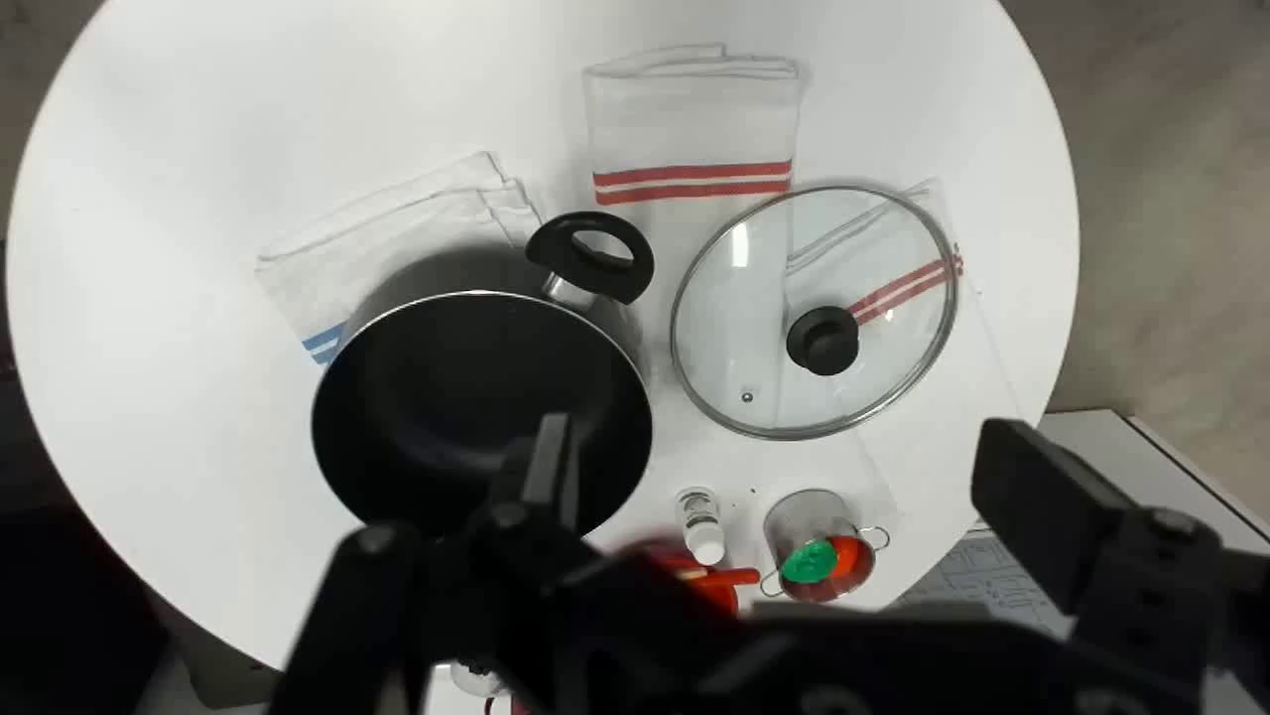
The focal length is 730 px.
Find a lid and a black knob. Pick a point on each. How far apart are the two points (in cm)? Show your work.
Lid: pixel (818, 291), depth: about 61.9 cm
Black knob: pixel (822, 341), depth: about 58.5 cm
Difference across the image: about 4.3 cm
Depth difference = 61.9 - 58.5 = 3.4 cm
Distance = sqrt(difference across the image^2 + depth difference^2) = sqrt(4.3^2 + 3.4^2) = 5.5 cm
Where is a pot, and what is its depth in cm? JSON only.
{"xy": [491, 341], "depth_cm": 60.2}
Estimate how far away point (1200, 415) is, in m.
1.790
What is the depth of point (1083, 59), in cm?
128.1
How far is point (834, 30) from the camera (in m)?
0.514
